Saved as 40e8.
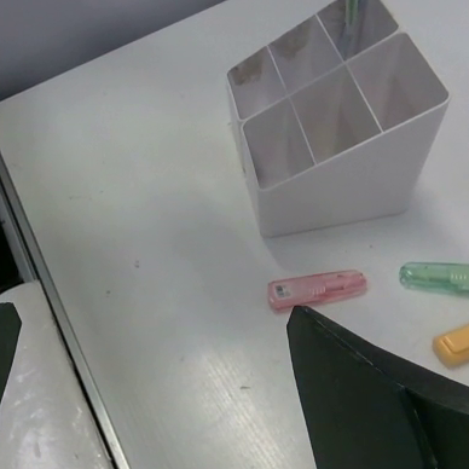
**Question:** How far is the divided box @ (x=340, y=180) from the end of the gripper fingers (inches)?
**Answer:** About 12.0 inches

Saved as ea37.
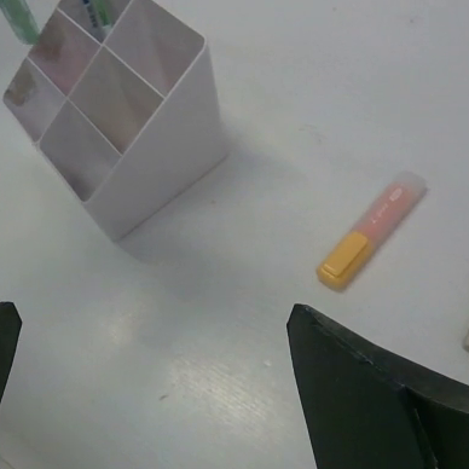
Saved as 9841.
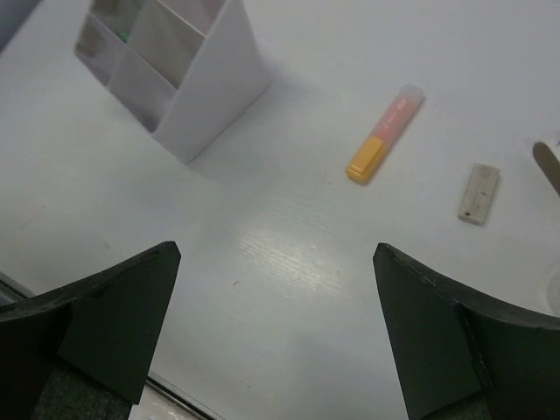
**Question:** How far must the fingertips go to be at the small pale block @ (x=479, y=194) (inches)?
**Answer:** About 9.2 inches

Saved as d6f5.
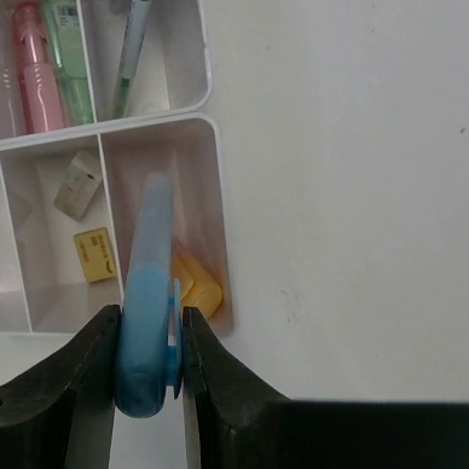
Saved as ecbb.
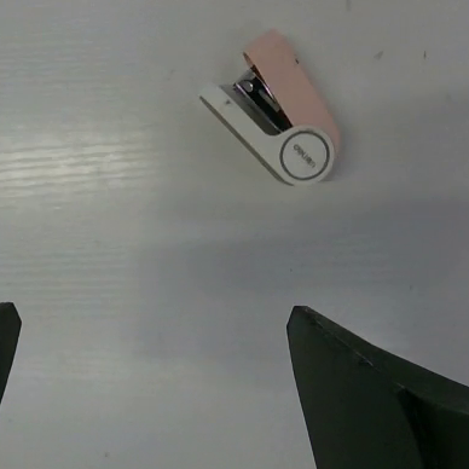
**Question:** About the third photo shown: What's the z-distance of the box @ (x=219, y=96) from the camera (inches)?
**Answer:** About 14.0 inches

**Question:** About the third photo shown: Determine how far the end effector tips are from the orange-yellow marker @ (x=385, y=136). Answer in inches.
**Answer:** About 9.2 inches

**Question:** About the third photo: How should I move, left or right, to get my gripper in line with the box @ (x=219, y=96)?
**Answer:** Left

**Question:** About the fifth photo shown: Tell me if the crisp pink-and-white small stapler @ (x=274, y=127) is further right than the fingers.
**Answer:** Yes

